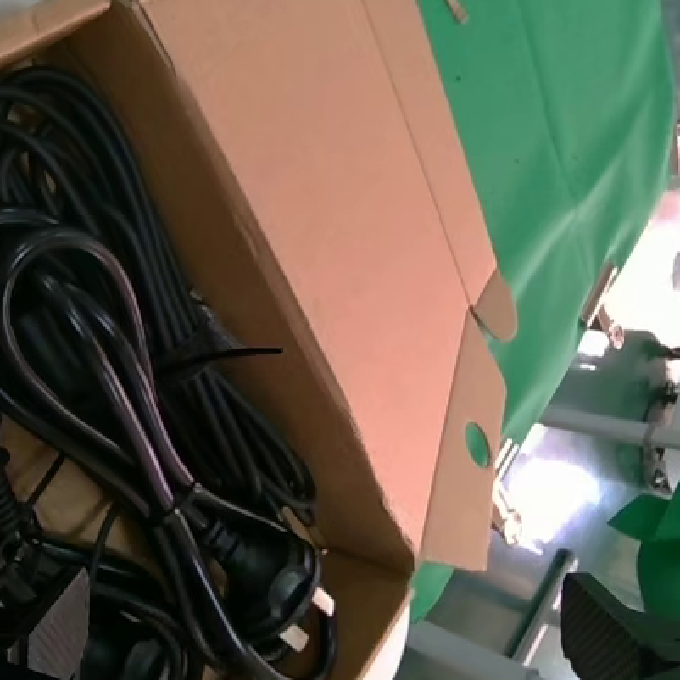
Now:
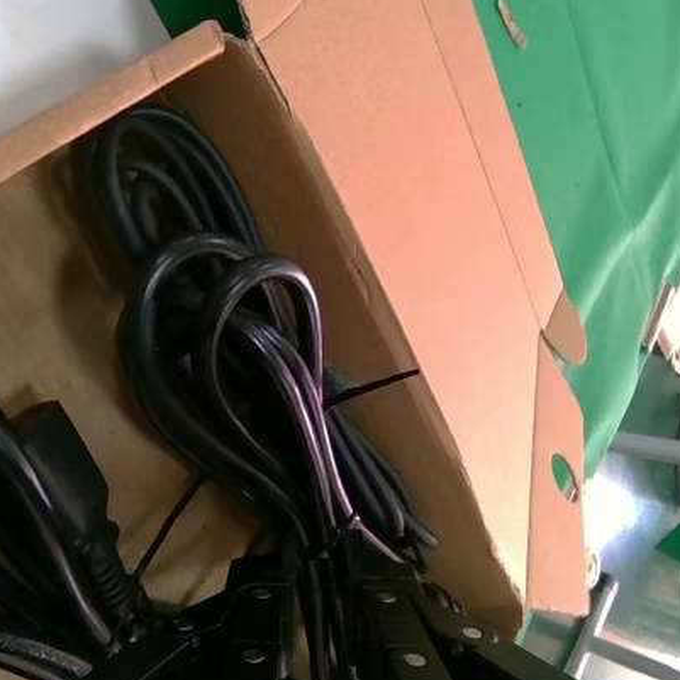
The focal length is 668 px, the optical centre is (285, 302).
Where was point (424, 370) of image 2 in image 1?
[315, 331]
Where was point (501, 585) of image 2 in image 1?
[392, 535]
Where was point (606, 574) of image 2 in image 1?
[566, 550]
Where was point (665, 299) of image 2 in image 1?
[607, 277]
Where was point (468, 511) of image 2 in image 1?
[360, 461]
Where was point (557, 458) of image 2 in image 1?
[471, 426]
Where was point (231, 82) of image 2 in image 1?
[122, 37]
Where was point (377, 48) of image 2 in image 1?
[292, 17]
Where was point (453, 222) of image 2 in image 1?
[371, 190]
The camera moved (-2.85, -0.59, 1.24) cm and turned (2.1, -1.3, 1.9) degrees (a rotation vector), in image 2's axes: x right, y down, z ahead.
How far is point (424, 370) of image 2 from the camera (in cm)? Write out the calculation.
Same point in image 1: (315, 331)
Lens distortion: small
Corrected for the turn = (315, 331) rotated by (-2.1, 1.3, -1.9) degrees = (332, 354)
Parallax in x = 332 − 424 = -92 px
Pixels from centre = 332 − 285 = 47 px
Depth = (focal length × move right − pixels from centre × move ahead) / parallax = (668 × (-2.85) − 47 × 1.24) / (-92) = (-1903.8 − 58.28) / (-92) = -1962.08 / (-92) = 21.3 cm
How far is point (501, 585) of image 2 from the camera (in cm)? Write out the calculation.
Same point in image 1: (392, 535)
Lens distortion: small
Corrected for the turn = (392, 535) rotated by (-2.1, 1.3, -1.9) degrees = (417, 560)
Parallax in x = 417 − 501 = -84 px
Pixels from centre = 417 − 285 = 132 px
Depth = (focal length × move right − pixels from centre × move ahead) / parallax = (668 × (-2.85) − 132 × 1.24) / (-84) = (-1903.8 − 163.68) / (-84) = -2067.48 / (-84) = 24.6 cm
